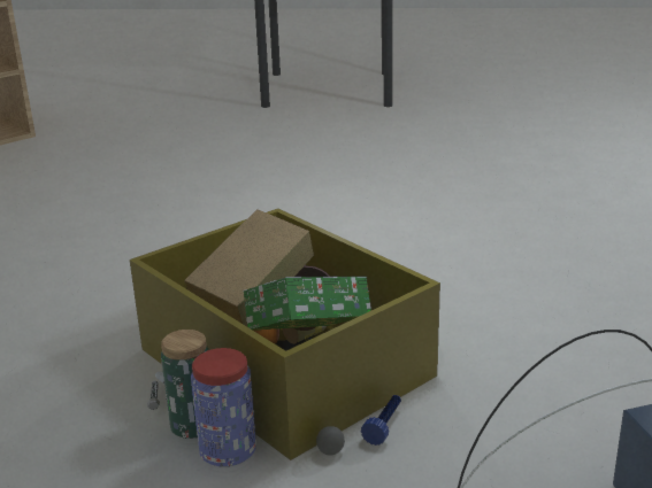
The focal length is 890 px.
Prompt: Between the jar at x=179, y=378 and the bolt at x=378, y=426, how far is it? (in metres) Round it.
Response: approx. 0.3 metres

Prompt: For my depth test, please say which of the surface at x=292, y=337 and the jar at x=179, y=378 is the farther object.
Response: the surface at x=292, y=337

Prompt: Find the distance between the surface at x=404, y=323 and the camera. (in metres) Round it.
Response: approx. 1.3 metres

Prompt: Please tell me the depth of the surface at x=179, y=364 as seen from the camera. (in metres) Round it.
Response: approx. 1.2 metres

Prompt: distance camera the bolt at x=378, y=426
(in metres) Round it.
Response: approx. 1.2 metres

